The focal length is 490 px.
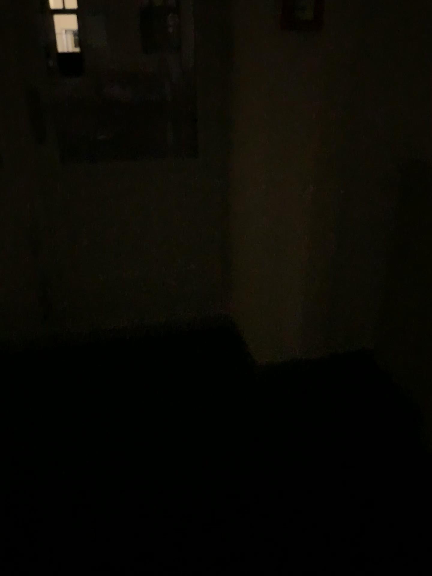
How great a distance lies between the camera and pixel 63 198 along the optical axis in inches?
86.3

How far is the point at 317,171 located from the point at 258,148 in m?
0.25

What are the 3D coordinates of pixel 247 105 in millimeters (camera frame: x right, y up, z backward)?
(125, 680, -1878)

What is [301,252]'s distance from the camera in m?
2.03

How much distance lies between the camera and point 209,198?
2.38 meters

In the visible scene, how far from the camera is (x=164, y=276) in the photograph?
2.50 meters

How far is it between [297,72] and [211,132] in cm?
63

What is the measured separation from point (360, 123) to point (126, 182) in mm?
1047

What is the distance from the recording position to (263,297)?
2170mm

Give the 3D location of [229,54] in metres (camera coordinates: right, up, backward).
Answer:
(0.06, 0.98, -2.08)

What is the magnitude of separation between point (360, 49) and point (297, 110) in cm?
30

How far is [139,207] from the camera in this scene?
2.31 metres

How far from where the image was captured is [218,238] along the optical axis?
2480mm

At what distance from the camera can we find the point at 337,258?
2.12m

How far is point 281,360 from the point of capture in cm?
229

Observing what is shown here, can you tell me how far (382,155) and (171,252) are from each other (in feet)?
3.55

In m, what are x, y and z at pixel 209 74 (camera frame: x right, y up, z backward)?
(-0.03, 0.92, -2.15)
